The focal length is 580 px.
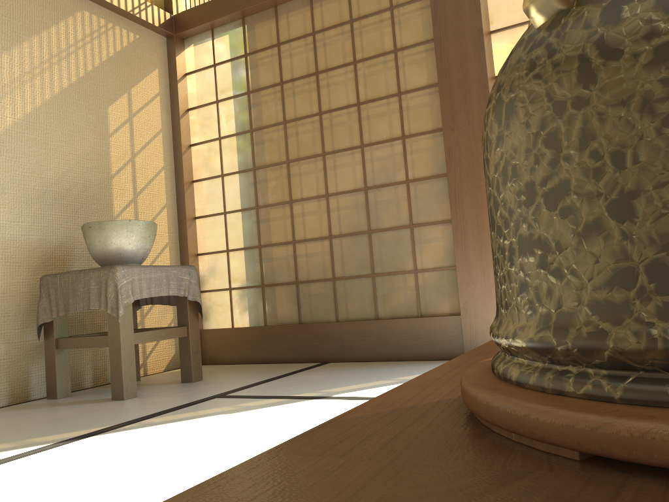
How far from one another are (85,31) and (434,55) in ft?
6.61

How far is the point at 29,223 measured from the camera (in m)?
2.92

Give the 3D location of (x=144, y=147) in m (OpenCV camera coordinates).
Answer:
(-1.21, -0.66, 3.68)

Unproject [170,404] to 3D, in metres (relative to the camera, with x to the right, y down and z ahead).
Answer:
(-0.66, 0.61, 2.33)

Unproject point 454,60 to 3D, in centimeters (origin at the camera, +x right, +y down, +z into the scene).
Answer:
(62, -99, 302)

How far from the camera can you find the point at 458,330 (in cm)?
302

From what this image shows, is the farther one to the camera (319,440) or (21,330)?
(21,330)

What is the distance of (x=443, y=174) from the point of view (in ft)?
10.3

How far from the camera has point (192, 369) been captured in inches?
115

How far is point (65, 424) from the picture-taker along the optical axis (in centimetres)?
208

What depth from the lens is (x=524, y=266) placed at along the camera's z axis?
0.20 metres

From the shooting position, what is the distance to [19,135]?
293cm

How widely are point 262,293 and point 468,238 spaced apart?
1.37 meters

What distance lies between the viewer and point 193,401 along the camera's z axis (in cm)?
236

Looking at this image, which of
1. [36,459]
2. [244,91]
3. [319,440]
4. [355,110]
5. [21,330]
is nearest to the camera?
[319,440]

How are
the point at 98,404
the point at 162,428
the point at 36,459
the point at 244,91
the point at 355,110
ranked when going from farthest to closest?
the point at 244,91 → the point at 355,110 → the point at 98,404 → the point at 162,428 → the point at 36,459

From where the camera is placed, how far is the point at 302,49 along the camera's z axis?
3563 mm

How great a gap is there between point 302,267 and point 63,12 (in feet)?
6.46

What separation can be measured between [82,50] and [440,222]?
2.26 metres

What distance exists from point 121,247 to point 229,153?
1249 mm

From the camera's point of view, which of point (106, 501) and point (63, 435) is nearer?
point (106, 501)

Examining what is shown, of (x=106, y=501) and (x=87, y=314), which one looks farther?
(x=87, y=314)

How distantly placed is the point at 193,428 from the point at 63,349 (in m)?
1.27
